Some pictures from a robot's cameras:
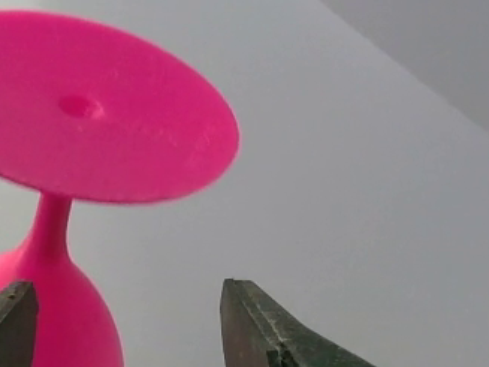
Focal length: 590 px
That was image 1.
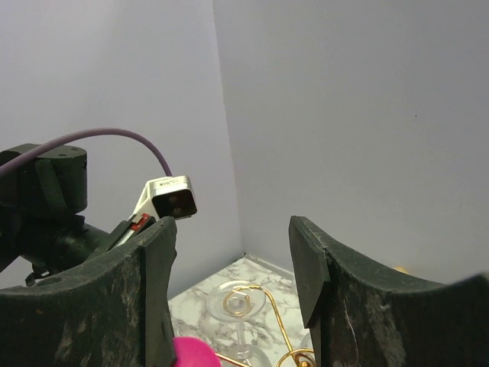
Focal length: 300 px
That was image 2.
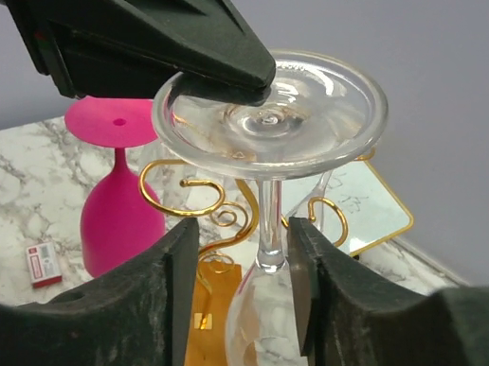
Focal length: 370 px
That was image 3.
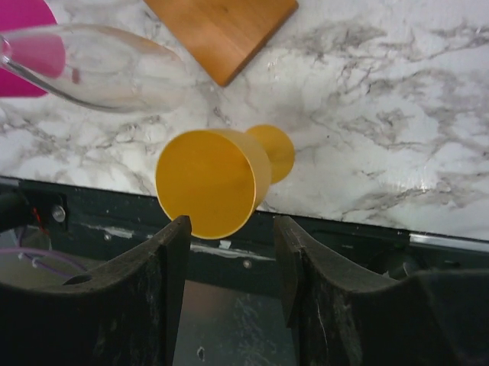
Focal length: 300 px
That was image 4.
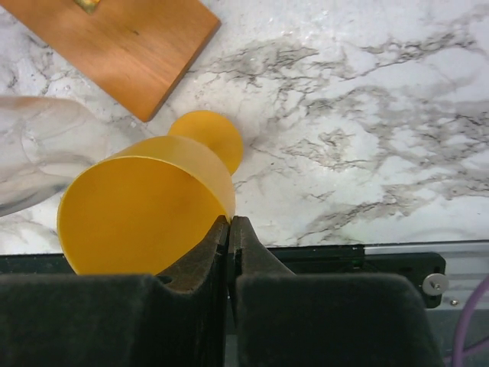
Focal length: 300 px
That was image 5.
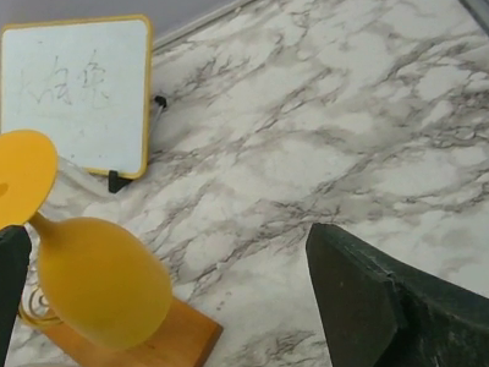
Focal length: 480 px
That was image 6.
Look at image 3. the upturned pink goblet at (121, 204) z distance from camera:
33 centimeters.
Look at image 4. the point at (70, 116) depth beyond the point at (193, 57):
8 centimeters.
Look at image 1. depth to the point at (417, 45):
80 centimeters.
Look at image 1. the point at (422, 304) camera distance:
80 centimeters.
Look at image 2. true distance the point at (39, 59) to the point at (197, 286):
71 centimeters.
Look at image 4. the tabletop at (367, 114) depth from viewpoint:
33 centimeters.
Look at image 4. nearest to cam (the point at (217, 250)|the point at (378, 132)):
The point at (378, 132).
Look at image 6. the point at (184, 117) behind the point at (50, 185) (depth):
44 centimeters.
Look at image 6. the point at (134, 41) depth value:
61 centimeters.
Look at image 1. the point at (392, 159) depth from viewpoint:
82 centimeters.
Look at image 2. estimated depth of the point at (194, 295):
89 centimeters.
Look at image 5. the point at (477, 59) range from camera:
28 centimeters.
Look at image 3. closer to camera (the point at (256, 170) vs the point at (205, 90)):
The point at (256, 170).
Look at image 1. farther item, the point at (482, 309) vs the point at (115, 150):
The point at (482, 309).
